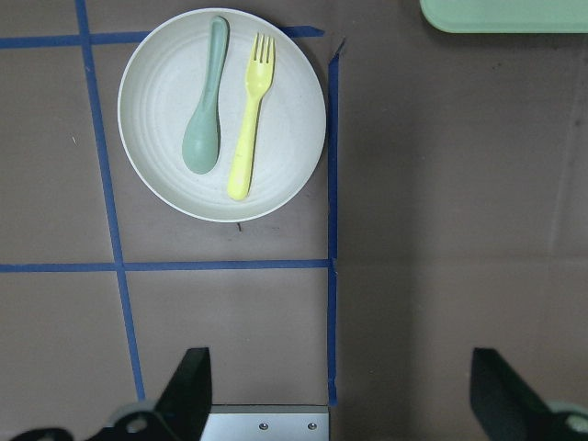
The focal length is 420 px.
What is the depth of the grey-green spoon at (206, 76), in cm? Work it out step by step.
True size: about 15.3 cm
Edges: (197, 173), (213, 18)
Apparent size = sqrt((213 - 197)^2 + (173 - 18)^2) = 156 px
Depth = focal length * true size / apparent size = 420 * 15.3 / 156 = 41.2 cm
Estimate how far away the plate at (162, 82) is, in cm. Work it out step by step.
True size: about 20.9 cm
Edges: (118, 115), (325, 115)
Apparent size = 325 - 118 = 207 px
Depth = focal length * true size / apparent size = 420 * 20.9 / 207 = 42.4 cm
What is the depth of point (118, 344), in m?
0.52
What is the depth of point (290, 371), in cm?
52.2
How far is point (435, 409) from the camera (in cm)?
53.1
